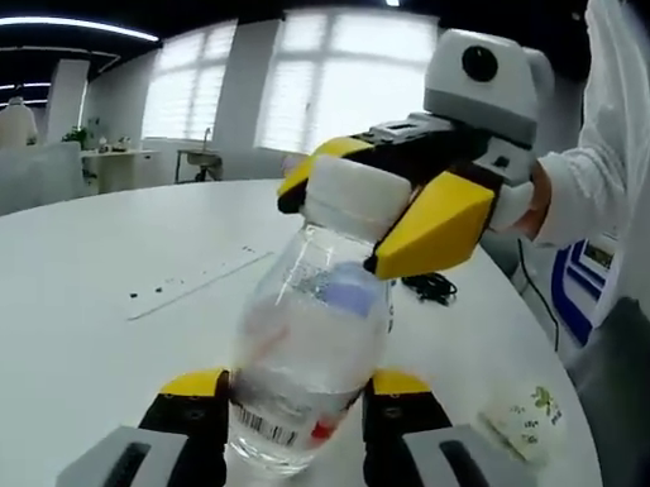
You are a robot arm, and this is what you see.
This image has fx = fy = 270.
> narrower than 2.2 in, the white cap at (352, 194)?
yes
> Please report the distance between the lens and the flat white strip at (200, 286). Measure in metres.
about 0.324 m
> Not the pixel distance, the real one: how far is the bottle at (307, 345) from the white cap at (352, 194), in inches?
about 1.8 in
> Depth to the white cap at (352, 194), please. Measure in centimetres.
about 7.1 cm
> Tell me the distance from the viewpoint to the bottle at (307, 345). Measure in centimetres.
about 7.5 cm
